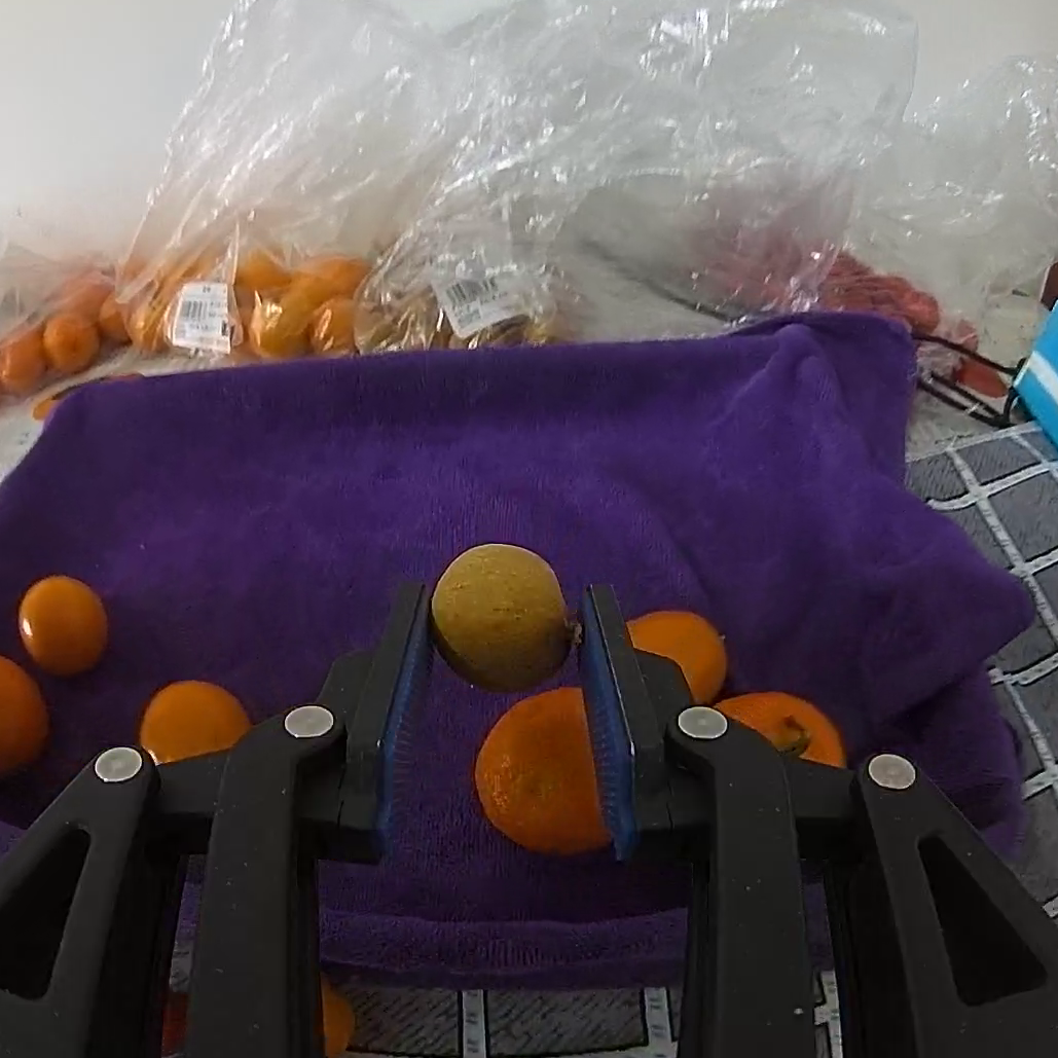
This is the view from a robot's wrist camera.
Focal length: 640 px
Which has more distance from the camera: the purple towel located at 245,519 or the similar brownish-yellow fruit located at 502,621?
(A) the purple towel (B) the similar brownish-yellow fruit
A
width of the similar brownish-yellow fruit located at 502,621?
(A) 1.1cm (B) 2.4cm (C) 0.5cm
B
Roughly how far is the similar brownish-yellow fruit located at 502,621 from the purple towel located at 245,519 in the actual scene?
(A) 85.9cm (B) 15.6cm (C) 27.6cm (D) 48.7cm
B
